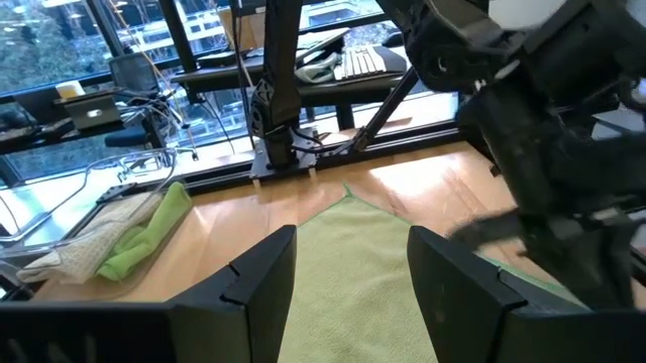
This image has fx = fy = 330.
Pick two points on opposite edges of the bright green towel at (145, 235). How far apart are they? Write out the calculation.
Actual size ≈ 18.8 cm
Opposite edges: (105, 277), (187, 193)
Apparent size = sqrt((187 - 105)^2 + (277 - 193)^2) = 117 px
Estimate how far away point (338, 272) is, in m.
0.39
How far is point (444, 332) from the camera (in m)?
0.08
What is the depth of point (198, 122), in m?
2.23
